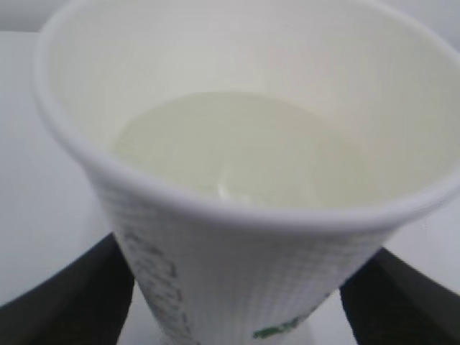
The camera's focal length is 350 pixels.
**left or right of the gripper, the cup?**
right

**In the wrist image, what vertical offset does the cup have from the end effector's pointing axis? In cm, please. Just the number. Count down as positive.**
-6.1

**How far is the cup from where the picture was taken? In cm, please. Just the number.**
10.1

